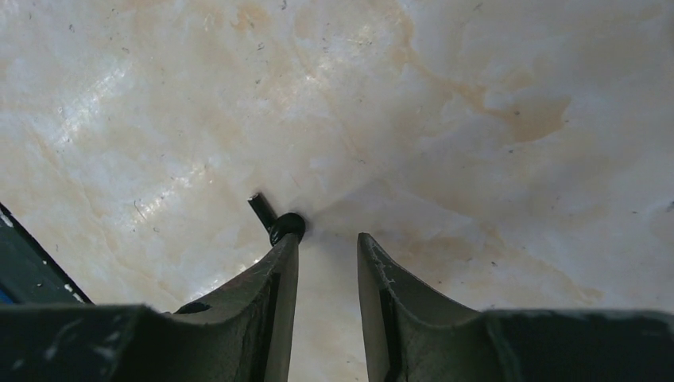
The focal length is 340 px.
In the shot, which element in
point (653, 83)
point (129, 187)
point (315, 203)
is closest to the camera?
point (653, 83)

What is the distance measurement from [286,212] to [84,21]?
12.4 cm

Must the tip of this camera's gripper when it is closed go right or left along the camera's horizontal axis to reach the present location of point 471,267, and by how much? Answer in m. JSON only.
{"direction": "right", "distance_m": 0.062}

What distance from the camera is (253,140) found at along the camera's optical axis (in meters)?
0.15

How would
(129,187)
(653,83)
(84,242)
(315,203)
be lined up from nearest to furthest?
(653,83) → (315,203) → (129,187) → (84,242)

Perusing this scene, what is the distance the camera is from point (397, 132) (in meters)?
0.14

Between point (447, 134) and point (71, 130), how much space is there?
0.19 metres

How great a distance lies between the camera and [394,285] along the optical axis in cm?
8.9

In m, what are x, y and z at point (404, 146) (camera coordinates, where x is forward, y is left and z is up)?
(0.136, -0.027, 0.019)

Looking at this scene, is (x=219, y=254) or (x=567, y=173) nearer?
(x=567, y=173)

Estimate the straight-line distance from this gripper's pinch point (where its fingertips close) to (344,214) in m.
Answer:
0.01

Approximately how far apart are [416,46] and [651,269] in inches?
4.83

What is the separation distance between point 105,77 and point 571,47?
0.19 m

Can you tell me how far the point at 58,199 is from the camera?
0.20 meters

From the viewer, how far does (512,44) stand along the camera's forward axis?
11.4 cm

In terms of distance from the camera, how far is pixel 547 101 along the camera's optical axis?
0.12 metres

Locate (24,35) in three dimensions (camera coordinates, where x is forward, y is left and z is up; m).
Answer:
(0.163, 0.149, 0.075)

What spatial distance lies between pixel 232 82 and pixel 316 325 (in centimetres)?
12.9

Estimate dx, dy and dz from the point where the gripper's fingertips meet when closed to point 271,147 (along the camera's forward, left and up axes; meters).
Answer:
(0.003, 0.025, 0.041)

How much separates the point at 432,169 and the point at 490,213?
1.16 inches

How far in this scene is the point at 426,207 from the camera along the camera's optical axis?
144mm

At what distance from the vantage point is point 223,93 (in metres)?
0.15

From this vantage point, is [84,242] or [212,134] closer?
[212,134]

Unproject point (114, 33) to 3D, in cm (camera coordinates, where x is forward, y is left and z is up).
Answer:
(15.0, 9.8, 7.0)

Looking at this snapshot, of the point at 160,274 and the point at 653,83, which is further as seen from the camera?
the point at 160,274

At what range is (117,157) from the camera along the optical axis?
0.18 metres

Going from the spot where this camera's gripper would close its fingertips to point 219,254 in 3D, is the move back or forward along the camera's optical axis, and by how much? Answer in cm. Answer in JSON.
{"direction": "forward", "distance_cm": 3.5}
